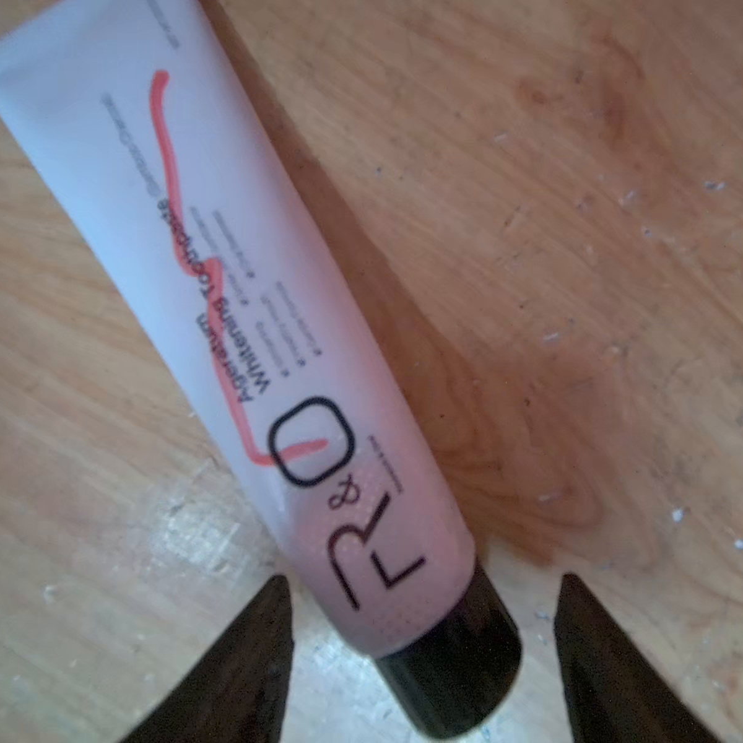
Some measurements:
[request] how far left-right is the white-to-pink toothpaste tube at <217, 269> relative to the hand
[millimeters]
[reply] left by 38
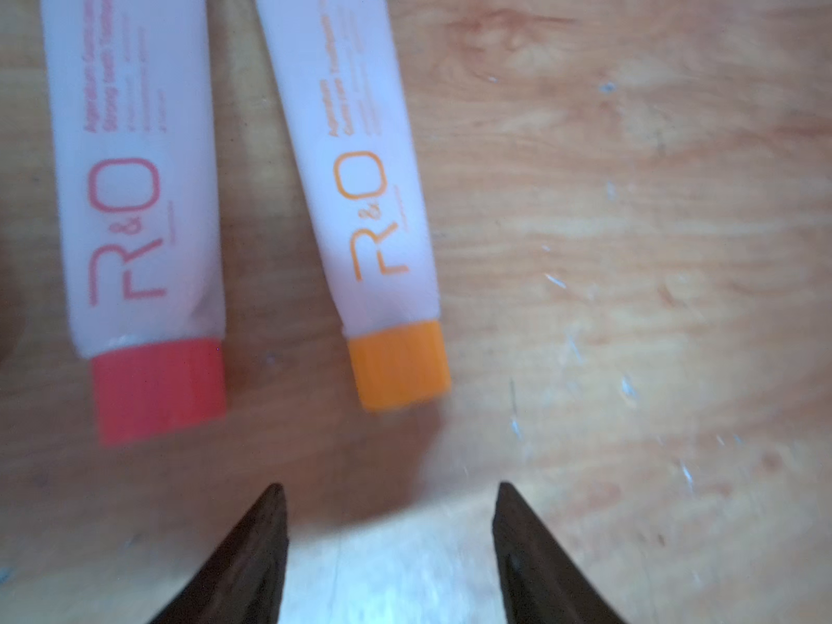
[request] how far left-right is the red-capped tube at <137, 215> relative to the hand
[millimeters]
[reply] left by 60
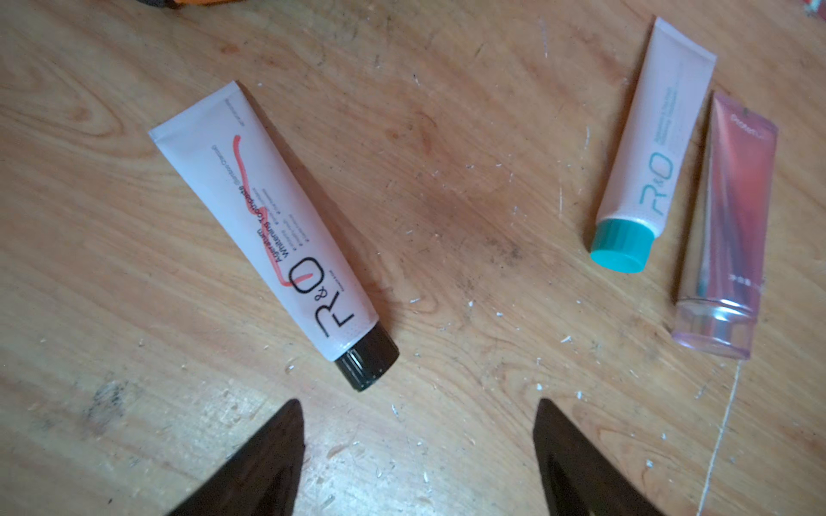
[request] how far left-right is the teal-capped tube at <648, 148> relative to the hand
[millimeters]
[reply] right by 137
